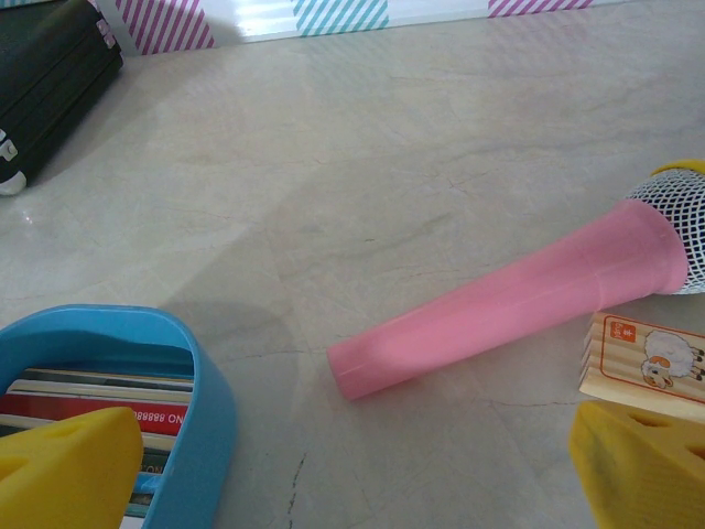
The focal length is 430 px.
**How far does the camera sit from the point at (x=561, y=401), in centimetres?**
16.0

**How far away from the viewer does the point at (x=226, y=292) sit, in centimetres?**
21.8

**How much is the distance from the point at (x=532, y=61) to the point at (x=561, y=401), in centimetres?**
26.5

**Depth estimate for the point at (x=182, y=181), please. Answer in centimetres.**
28.6

